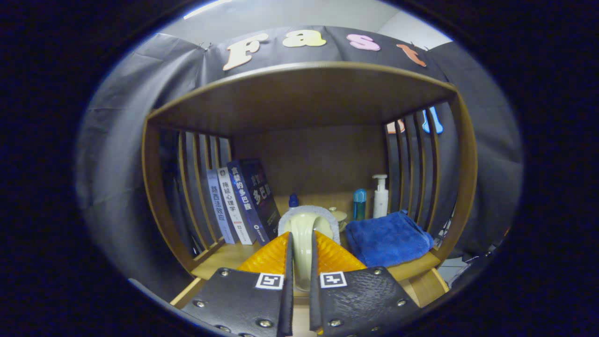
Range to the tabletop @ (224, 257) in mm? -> Depth: 302 mm.
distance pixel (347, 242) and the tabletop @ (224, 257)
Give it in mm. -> About 329 mm.
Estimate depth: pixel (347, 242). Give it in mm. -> I'd estimate 359 mm.
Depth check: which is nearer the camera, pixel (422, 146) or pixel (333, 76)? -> Pixel (333, 76) is nearer.
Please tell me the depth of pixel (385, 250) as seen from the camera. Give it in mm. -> It's 232 mm away.
